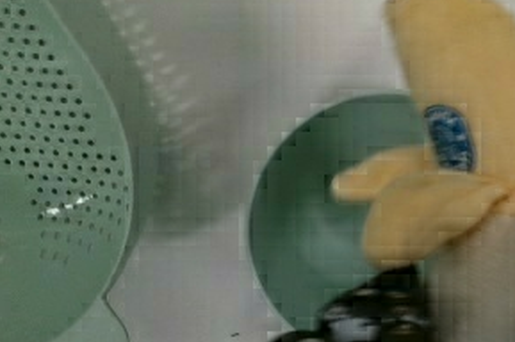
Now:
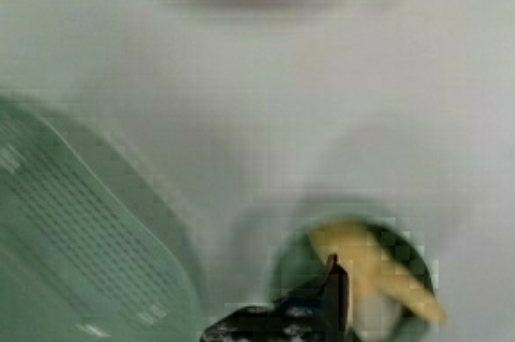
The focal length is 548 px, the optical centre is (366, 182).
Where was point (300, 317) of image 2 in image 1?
on the gripper
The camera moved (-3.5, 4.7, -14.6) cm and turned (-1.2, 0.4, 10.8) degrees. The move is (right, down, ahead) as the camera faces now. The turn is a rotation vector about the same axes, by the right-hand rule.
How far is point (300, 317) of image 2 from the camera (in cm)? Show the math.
In image 1: it moves with the camera, so can't triangulate
Depth by eye ≈ 12.4 cm
